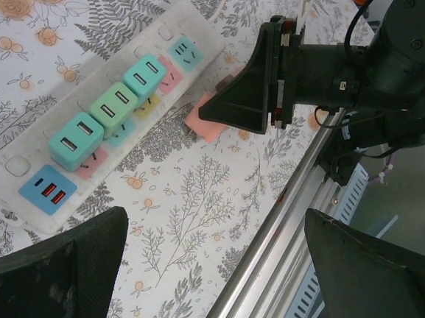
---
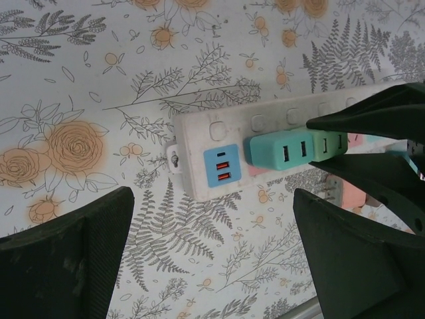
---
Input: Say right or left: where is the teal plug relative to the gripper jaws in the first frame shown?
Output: left
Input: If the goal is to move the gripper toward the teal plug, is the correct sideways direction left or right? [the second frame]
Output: right
